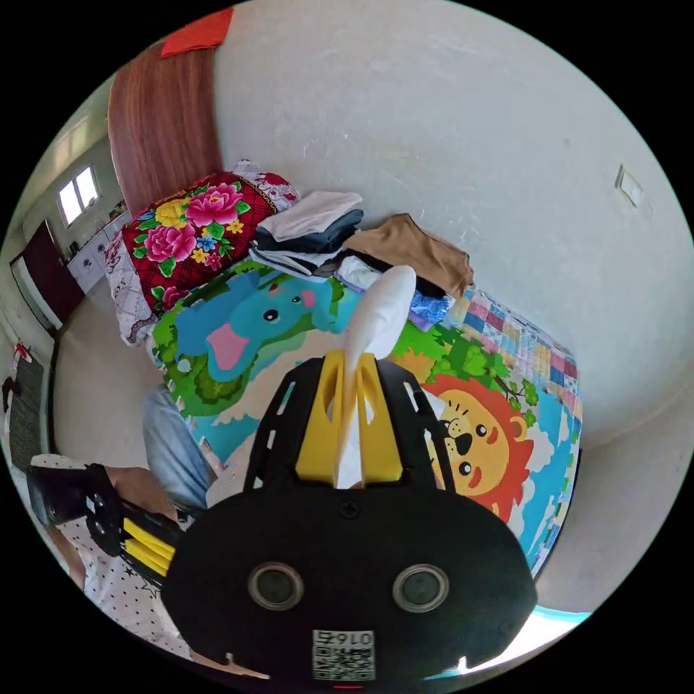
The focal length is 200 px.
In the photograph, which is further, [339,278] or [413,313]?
[339,278]

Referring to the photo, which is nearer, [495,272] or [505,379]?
[505,379]

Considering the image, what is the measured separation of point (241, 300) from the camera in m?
0.704

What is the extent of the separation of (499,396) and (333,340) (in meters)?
0.551

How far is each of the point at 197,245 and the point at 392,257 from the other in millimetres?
835

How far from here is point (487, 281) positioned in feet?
2.462

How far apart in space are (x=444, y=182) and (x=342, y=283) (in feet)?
1.906

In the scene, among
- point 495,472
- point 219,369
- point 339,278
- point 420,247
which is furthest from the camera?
point 339,278

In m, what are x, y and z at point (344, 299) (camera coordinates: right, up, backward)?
(-0.022, 0.199, -0.722)

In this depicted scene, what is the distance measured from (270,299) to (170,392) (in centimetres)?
48.1

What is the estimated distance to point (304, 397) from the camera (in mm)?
83

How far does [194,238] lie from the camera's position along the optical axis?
2.188 feet

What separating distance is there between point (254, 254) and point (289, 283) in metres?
0.284

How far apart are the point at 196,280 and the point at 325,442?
0.969 m

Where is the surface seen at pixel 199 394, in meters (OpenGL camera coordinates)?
(-0.445, -0.117, -0.494)

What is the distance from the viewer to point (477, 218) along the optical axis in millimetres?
591

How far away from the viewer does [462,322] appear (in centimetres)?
68.9

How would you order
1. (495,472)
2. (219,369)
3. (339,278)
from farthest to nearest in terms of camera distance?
(339,278), (219,369), (495,472)

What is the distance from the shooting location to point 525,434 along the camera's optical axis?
17.53 inches

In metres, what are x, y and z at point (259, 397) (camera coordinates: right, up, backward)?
(-0.241, -0.113, -0.504)

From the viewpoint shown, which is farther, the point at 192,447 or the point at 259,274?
the point at 259,274

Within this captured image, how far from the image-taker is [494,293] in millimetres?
765

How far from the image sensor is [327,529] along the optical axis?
0.132ft
